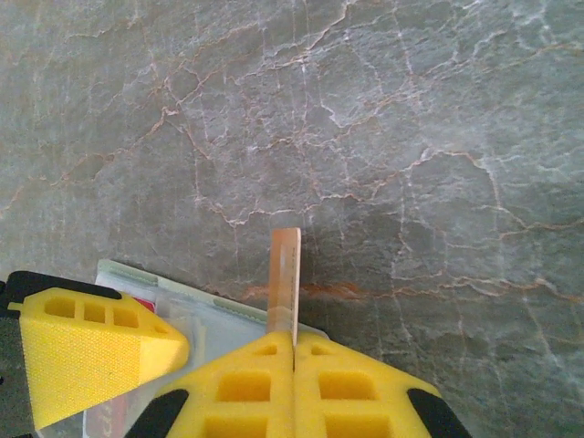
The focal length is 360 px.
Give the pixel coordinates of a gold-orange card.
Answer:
[284, 269]

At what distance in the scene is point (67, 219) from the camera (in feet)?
0.825

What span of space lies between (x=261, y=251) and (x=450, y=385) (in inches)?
3.10

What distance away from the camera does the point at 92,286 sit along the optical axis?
146 millimetres

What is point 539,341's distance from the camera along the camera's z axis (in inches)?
3.44

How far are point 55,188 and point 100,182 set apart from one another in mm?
72

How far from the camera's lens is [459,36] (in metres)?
0.099

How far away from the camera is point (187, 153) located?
0.171 metres

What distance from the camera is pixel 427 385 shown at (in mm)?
65

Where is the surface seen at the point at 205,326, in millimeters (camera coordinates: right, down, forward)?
(-40, 49, 158)

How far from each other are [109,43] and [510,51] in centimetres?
22.3

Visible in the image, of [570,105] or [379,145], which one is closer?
[570,105]

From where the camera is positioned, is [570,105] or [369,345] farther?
[369,345]

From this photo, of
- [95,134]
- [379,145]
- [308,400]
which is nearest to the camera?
[308,400]

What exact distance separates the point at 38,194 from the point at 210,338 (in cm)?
22.6

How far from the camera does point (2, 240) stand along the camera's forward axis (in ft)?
1.121

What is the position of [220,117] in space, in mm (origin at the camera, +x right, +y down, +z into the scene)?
(-33, -44, 157)

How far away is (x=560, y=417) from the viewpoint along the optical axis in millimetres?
85
